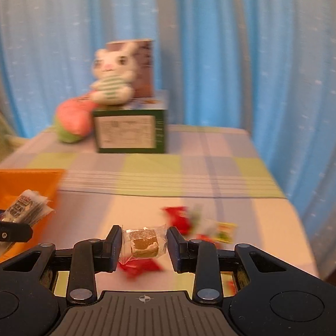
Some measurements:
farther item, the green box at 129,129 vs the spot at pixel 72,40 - The spot at pixel 72,40.
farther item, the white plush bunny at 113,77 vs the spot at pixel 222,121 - The spot at pixel 222,121.
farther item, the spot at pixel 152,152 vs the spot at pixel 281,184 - The spot at pixel 281,184.
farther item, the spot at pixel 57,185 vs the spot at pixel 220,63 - The spot at pixel 220,63.
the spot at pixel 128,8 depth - 0.70 m.
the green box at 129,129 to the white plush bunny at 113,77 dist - 0.15 m.
